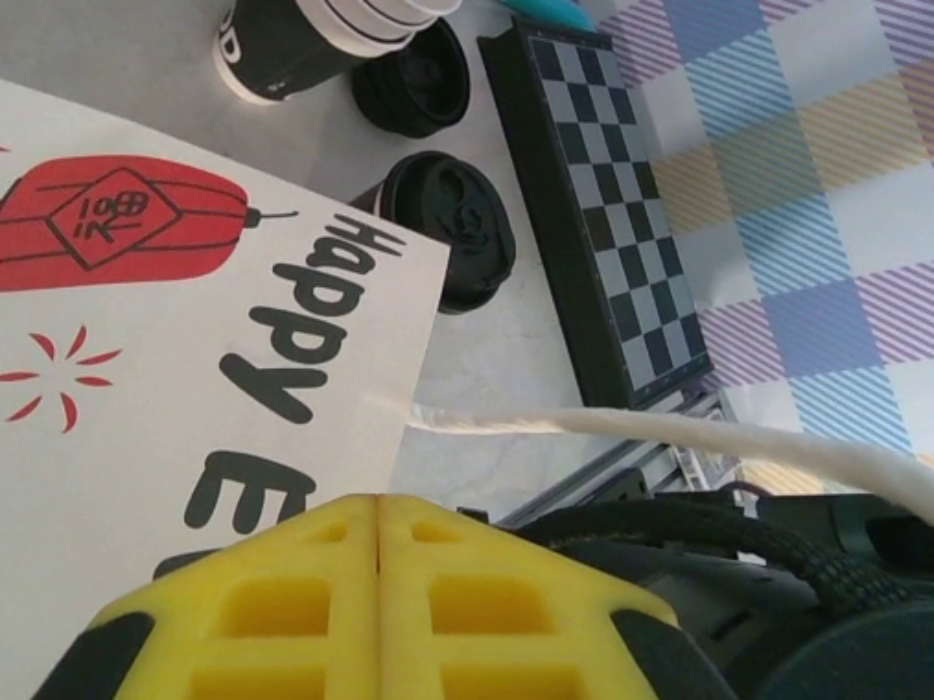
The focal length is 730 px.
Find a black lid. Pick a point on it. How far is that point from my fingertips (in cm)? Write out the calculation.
Where the fingertips would meet: at (378, 534), depth ≈ 9.3 cm
Black lid: at (433, 194), depth ≈ 36.7 cm
Ahead = object depth - fingertip depth = 36.7 - 9.3 = 27.4 cm
Right of the fingertips ≈ 3.0 cm
Down from the fingertips ≈ -6.9 cm
Distance = √(ahead² + right² + down²) = √(27.4² + 3.0² + (-6.9)²) = 28.4 cm
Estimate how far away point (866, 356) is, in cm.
69.3
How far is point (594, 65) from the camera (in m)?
0.709
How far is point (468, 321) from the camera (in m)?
0.548
